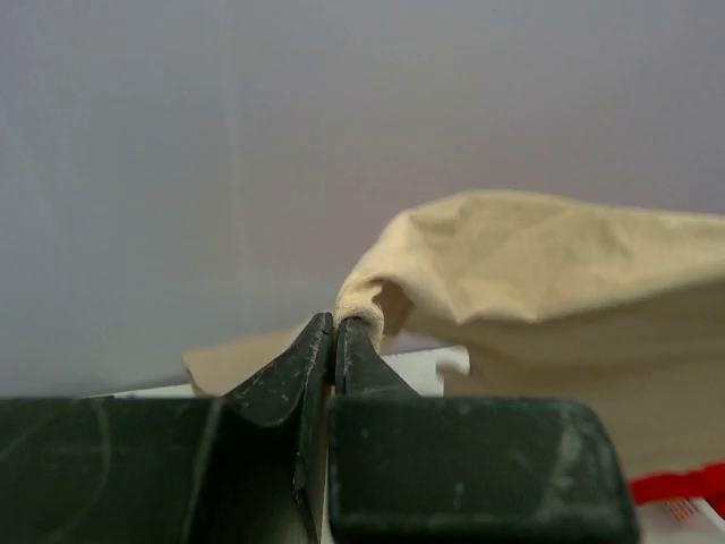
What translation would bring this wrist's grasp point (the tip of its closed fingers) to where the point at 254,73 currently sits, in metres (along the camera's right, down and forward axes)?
(-0.083, -0.197, 0.242)

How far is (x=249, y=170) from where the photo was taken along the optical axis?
0.46 meters

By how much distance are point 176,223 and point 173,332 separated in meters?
0.19

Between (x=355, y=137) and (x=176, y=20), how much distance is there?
190mm

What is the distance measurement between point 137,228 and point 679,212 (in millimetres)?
752

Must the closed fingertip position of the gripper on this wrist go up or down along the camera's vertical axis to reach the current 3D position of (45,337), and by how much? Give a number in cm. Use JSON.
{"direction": "down", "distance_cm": 6.0}

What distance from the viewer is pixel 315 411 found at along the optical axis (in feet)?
0.30

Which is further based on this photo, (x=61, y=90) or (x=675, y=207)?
(x=675, y=207)

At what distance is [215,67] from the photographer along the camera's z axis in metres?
0.38

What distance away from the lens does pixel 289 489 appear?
0.06 m

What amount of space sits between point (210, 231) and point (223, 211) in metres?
0.03

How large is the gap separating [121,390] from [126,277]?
0.25 m

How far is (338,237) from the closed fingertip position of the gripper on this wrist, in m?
0.41

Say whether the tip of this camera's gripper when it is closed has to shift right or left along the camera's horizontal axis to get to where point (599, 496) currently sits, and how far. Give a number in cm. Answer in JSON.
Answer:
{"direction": "right", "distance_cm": 2.2}

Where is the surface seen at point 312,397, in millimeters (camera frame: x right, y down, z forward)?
(-8, 24, 88)

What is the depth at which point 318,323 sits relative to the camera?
0.14m

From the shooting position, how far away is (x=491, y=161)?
1.711ft

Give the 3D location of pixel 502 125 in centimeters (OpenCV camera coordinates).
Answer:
(16.4, -16.7, 49.0)

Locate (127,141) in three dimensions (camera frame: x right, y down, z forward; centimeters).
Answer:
(-20.9, -12.5, 40.8)

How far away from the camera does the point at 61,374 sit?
61.7cm

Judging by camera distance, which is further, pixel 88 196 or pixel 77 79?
pixel 88 196

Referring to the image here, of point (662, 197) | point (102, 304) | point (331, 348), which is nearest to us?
point (331, 348)

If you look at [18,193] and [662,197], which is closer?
[18,193]

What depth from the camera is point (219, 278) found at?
1.830 ft

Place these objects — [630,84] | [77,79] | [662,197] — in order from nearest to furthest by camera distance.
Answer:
[77,79] < [630,84] < [662,197]

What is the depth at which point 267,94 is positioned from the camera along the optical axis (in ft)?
1.34

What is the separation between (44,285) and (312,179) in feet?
1.07
